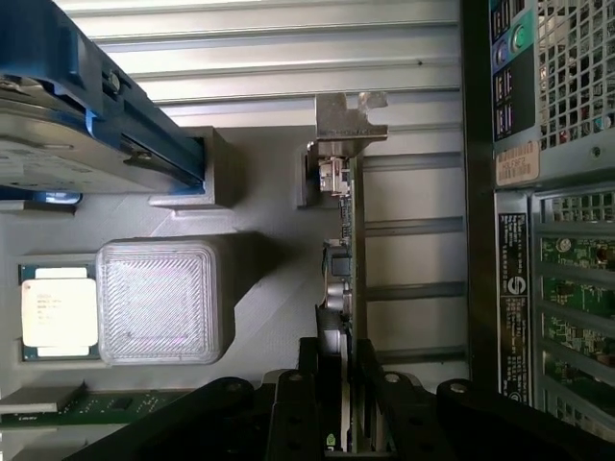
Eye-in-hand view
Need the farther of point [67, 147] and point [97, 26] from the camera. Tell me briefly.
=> point [97, 26]
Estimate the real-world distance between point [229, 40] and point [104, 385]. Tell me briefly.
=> Looks like 221 mm.
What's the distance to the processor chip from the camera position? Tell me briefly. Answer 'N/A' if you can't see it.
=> The depth is 207 mm.
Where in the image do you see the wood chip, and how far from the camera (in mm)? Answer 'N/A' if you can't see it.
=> N/A
